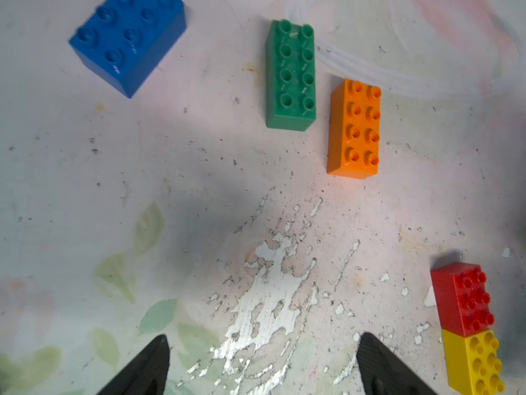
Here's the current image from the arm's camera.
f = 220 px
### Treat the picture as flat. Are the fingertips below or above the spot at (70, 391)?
Above

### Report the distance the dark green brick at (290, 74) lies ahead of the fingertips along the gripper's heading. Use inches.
4.4 in

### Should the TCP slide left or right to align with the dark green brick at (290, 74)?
Right

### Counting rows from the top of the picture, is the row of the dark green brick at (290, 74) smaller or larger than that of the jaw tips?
Smaller

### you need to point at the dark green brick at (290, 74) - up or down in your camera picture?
Up

